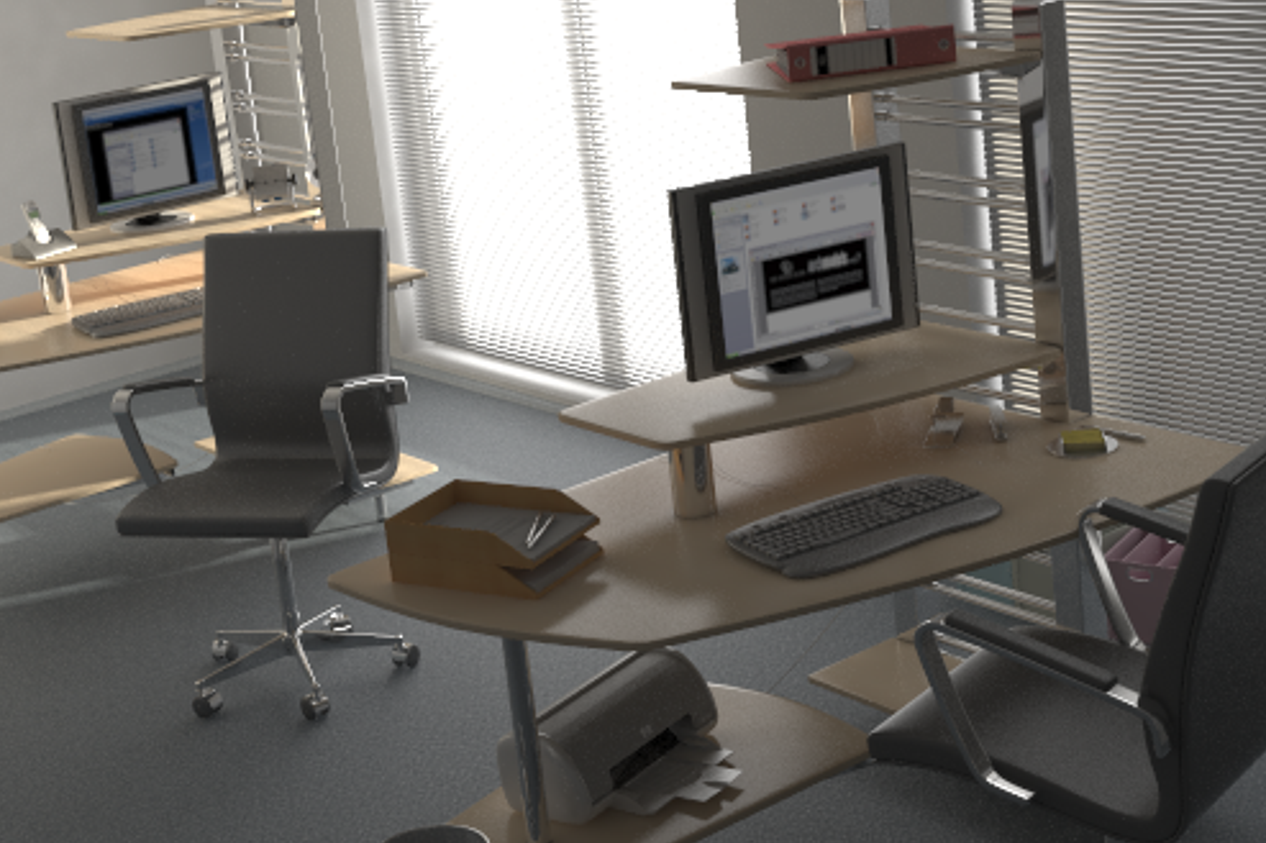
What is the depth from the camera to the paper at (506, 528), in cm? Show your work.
Edge pixels: (426, 521), (584, 536)
True size across the view ~ 28.2 cm
Size in pixels = sqrt((584 - 426)**2 + (536 - 521)**2) = 159 px
Focal length ~ 2270 px
Depth = focal length * true size / size in pixels = 2270 * 28.2 / 159 = 402.6 cm
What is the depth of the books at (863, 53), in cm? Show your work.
Edge pixels: (771, 66), (956, 42)
True size across the view ~ 36.2 cm
Size in pixels = sqrt((956 - 771)**2 + (66 - 42)**2) = 187 px
Depth = focal length * true size / size in pixels = 2270 * 36.2 / 187 = 439.4 cm
